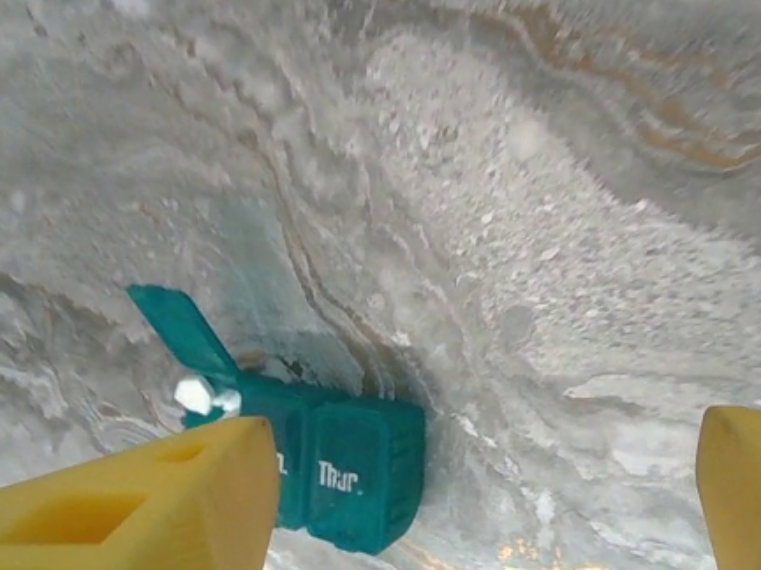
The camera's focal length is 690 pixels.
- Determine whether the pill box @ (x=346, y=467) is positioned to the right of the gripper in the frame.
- no
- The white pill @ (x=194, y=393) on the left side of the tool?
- yes
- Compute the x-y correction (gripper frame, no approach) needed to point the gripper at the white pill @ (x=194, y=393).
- left 95 mm and down 87 mm
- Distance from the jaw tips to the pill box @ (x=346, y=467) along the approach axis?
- ~75 mm
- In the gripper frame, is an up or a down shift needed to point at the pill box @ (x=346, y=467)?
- down
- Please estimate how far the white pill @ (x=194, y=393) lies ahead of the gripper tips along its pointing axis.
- ~106 mm
